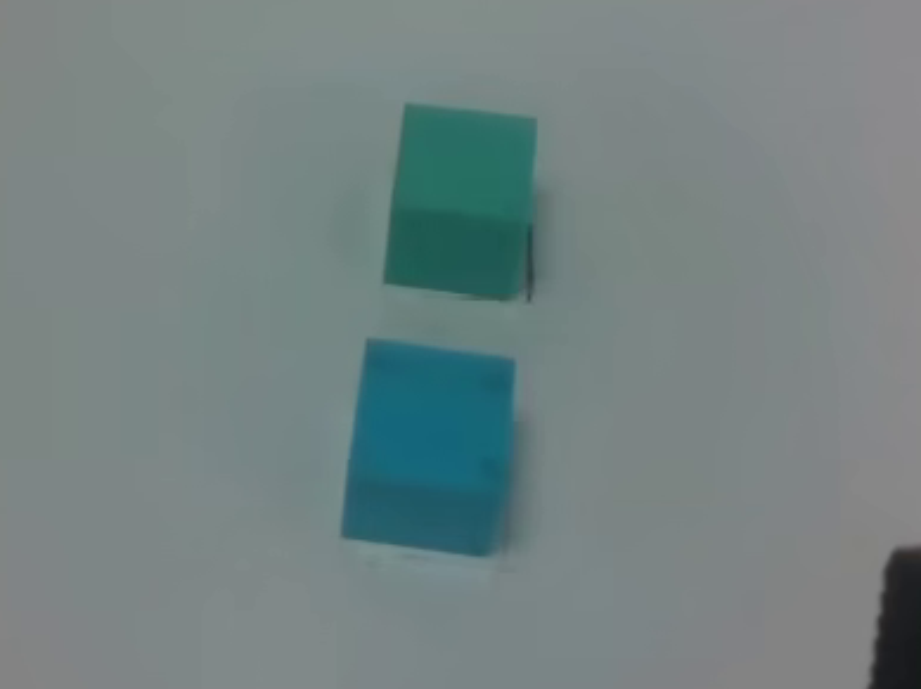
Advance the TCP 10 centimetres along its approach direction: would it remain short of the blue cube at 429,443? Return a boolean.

true

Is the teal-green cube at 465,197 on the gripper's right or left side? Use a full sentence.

With respect to the fingers, the teal-green cube at 465,197 is located on the right.

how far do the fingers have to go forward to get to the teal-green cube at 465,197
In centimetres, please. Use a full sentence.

Counting only the direction the gripper points, the teal-green cube at 465,197 is ahead of the jaw tips by 28 centimetres.

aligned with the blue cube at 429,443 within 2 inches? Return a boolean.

false

